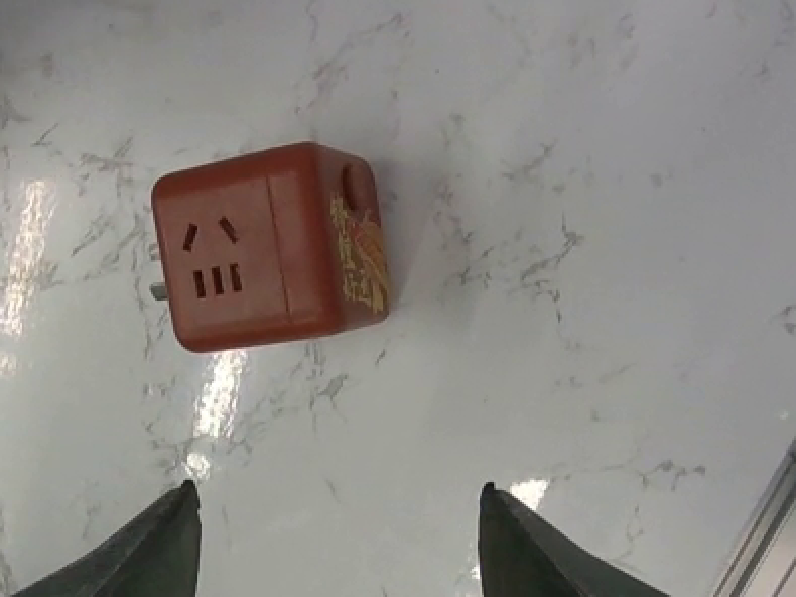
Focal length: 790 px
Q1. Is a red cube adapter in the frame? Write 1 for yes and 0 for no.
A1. 1

